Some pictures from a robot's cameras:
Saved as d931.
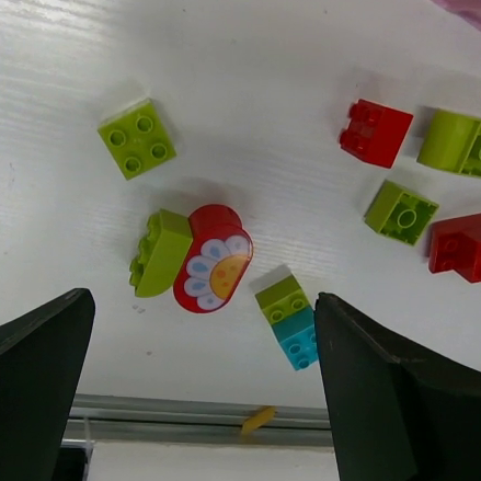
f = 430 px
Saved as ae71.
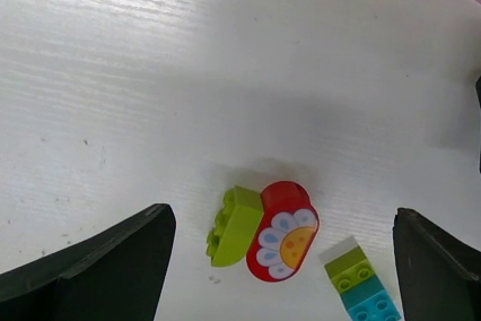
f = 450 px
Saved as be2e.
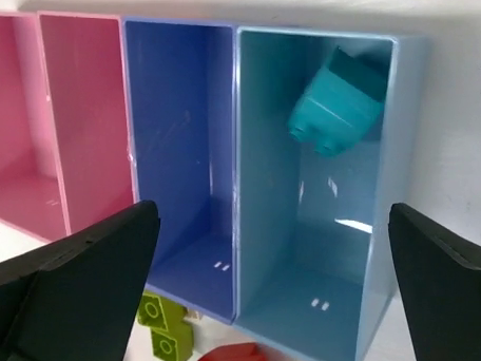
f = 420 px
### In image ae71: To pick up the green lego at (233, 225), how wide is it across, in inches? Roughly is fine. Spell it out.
one inch

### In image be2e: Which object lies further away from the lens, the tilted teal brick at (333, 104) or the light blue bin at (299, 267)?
the light blue bin

